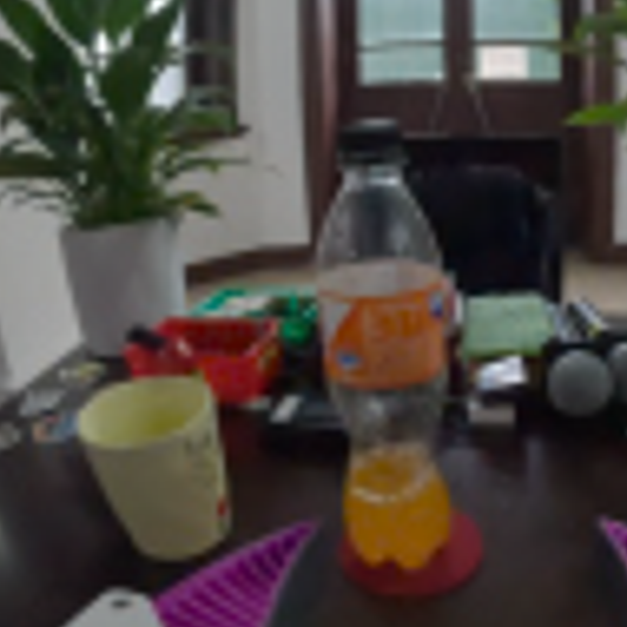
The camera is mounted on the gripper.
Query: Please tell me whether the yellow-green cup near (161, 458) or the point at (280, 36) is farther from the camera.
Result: The point at (280, 36)
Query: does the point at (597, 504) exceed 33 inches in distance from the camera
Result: No
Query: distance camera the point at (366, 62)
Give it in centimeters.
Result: 350.2 centimeters
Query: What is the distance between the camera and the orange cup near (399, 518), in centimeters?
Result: 31.1 centimeters
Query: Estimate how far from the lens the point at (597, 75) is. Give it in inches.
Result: 111.7 inches
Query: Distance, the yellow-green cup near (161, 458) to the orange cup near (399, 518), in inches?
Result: 5.5 inches
